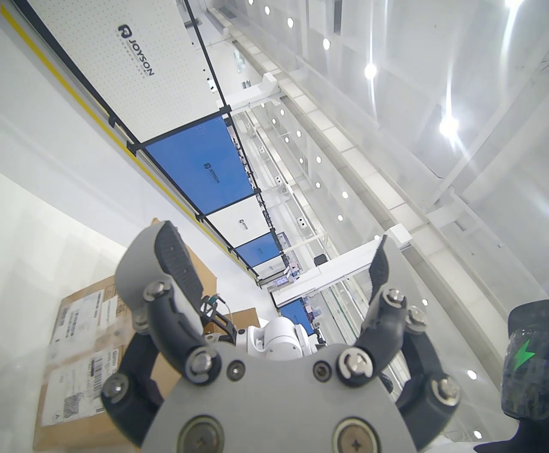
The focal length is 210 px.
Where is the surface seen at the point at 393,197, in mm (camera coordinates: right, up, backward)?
(3152, 815, -5633)

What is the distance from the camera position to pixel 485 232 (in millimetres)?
4091

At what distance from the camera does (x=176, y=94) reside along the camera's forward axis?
6.325ft

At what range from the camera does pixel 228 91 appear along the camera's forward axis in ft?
24.487

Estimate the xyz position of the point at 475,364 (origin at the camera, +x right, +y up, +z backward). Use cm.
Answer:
(460.6, -327.2, -437.2)

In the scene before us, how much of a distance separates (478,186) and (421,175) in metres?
1.233

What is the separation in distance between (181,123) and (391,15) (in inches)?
193.26

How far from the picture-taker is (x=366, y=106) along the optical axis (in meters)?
5.450

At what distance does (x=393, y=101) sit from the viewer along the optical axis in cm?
473.8

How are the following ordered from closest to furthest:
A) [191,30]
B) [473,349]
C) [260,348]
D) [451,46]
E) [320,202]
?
[260,348]
[191,30]
[451,46]
[473,349]
[320,202]

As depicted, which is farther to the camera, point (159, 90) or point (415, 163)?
point (415, 163)

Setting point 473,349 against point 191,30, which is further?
point 473,349

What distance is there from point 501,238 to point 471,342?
8.714 ft

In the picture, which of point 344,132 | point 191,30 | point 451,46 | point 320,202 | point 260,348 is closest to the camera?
point 260,348

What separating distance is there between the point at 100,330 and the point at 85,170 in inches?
65.66

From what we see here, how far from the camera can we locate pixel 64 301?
0.332 metres

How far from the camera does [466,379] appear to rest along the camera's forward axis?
14.497ft

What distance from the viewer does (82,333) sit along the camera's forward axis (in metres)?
0.289

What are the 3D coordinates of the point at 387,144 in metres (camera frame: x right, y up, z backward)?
(2.848, 2.192, -5.387)

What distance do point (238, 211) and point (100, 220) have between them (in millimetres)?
2327

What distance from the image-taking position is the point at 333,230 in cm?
751.4

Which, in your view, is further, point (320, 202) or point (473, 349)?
point (320, 202)

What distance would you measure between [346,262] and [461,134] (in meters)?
3.969
